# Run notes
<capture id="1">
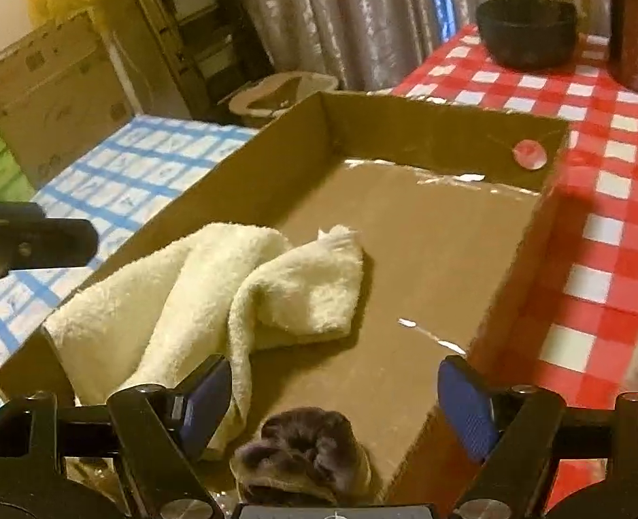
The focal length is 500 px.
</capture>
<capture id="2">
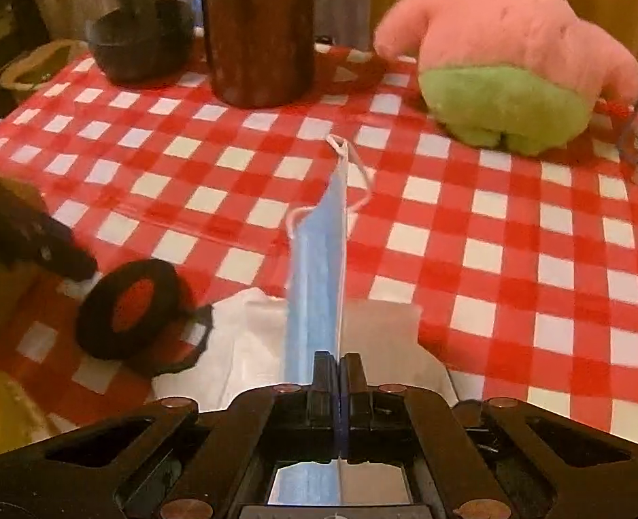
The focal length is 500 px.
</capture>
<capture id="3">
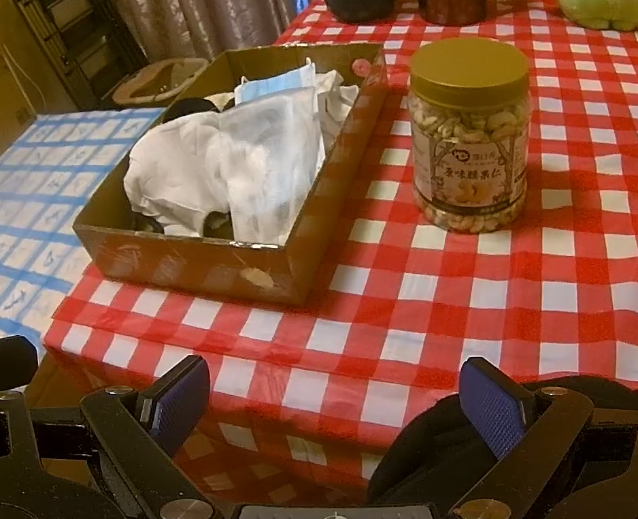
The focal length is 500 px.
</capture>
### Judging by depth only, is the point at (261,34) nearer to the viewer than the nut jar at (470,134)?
Nope

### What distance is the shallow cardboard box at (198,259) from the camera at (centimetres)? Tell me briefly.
Depth: 37.8 centimetres.

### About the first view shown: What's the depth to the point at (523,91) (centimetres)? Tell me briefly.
47.1 centimetres from the camera.

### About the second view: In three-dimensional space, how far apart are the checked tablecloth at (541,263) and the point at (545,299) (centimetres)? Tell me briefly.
Best guess: 3.1 centimetres.

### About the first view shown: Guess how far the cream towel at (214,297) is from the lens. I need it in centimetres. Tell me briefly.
About 25.7 centimetres from the camera.

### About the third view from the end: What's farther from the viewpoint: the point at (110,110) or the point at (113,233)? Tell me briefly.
The point at (110,110) sits farther back.

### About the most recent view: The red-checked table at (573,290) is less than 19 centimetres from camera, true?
Nope

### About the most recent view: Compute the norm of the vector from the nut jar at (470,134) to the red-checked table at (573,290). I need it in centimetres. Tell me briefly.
Around 13.7 centimetres.

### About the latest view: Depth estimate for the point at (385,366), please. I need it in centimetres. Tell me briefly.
Roughly 33.6 centimetres from the viewpoint.

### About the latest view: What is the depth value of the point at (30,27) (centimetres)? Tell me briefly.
About 170.0 centimetres from the camera.

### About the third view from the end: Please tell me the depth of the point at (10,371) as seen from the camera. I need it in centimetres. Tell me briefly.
Roughly 24.0 centimetres.

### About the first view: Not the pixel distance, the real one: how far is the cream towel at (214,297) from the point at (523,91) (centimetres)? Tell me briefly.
38.8 centimetres or so.

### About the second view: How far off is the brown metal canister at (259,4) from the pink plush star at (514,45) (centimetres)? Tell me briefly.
Looks like 21.8 centimetres.

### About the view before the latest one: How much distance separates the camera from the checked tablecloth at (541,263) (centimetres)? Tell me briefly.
33.2 centimetres, roughly.

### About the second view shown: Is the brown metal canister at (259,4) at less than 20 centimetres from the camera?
Nope

